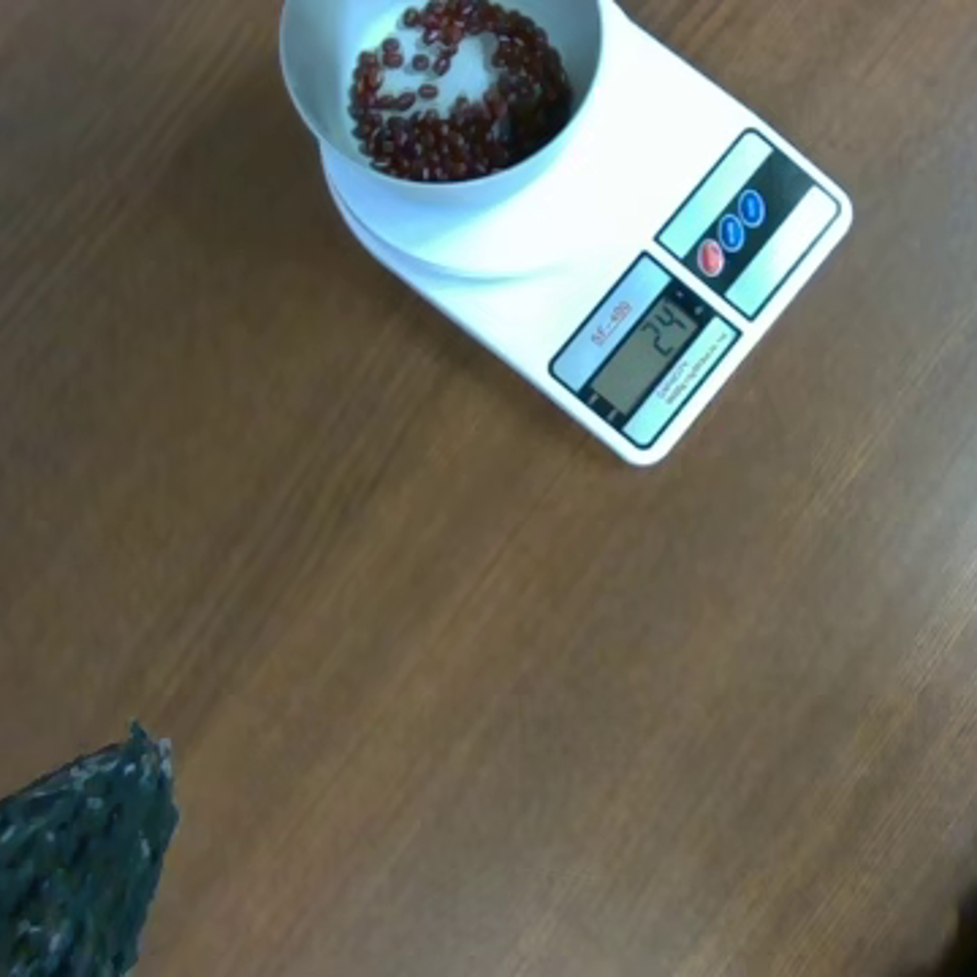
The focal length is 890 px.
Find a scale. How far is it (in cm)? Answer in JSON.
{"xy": [622, 275], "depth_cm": 37.7}
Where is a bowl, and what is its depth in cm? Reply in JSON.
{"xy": [313, 63], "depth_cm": 33.9}
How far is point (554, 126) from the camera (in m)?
0.36
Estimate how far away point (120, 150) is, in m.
0.41
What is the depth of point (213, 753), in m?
0.37
